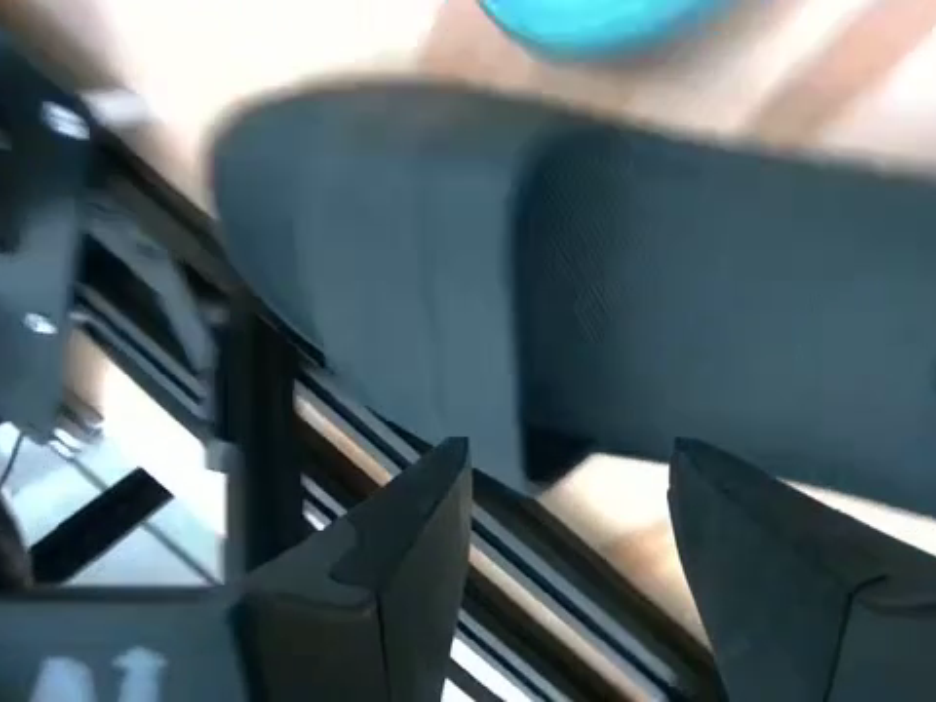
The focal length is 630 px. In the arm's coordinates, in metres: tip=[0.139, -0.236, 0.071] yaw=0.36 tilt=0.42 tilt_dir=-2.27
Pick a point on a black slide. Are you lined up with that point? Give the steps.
Black slide: pixel (574, 283)
Spot straight below the gripper: (638, 326)
Error right in the picture: about -0.015 m
Error up in the picture: about 0.010 m
Picture right, in the arm's axes = (cos(yaw), sin(yaw)) = (cos(0.36), sin(0.36)) = (0.936, 0.352)
Picture up, in the arm's axes = (-sin(yaw), cos(yaw)) = (-0.352, 0.936)
Move = error right * picture right + error up * picture up = -0.015 * (0.936, 0.352) + 0.010 * (-0.352, 0.936) = (-0.018, 0.004) m
New position = tip + move = (0.139, -0.236) + (-0.018, 0.004) = (0.121, -0.232) m
Length of the move = sqrt((-0.018)^2 + 0.004^2) = 0.018 m
Lined up (within 0.02 m)? 0.018 < 0.02, so yes
